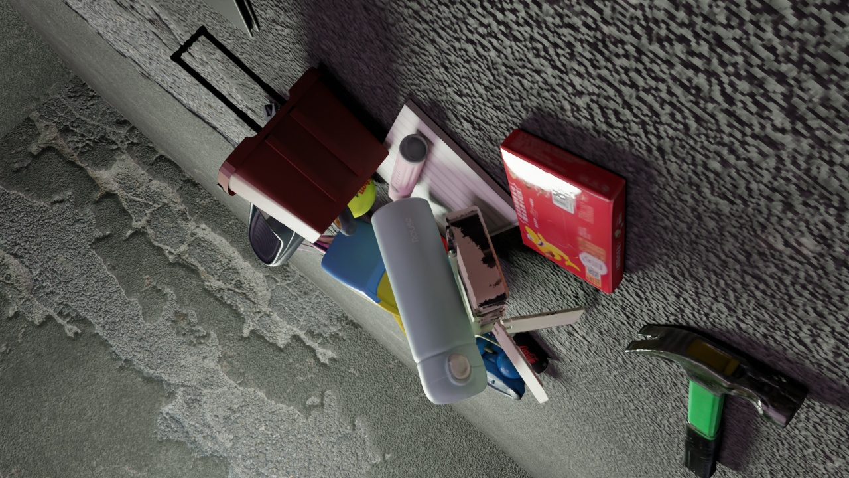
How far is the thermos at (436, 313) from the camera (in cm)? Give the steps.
Edge pixels: (398, 200), (460, 400)
Actual span parallel to the image plane ≈ 21.3 cm
Apparent span = √((460 − 398)² + (400 − 200)²) = 209 px
Focal length ≈ 610 px
Depth = focal length × actual span / apparent span = 610 × 21.3 / 209 = 62.2 cm
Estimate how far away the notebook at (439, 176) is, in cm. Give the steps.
Edge pixels: (398, 113), (516, 226)
Actual span parallel to the image plane ≈ 16.5 cm
Apparent span = √((516 − 398)² + (226 − 113)²) = 163 px
Depth = focal length × actual span / apparent span = 610 × 16.5 / 163 = 61.7 cm
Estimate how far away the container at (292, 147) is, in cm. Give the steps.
Edge pixels: (182, 45), (346, 209)
Actual span parallel to the image plane ≈ 23.3 cm
Apparent span = √((346 − 182)² + (209 − 45)²) = 232 px
Depth = focal length × actual span / apparent span = 610 × 23.3 / 232 = 61.3 cm
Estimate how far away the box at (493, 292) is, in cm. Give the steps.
Edge pixels: (450, 213), (543, 402)
Actual span parallel to the image plane ≈ 20.1 cm
Apparent span = √((543 − 450)² + (402 − 213)²) = 211 px
Depth = focal length × actual span / apparent span = 610 × 20.1 / 211 = 58.1 cm
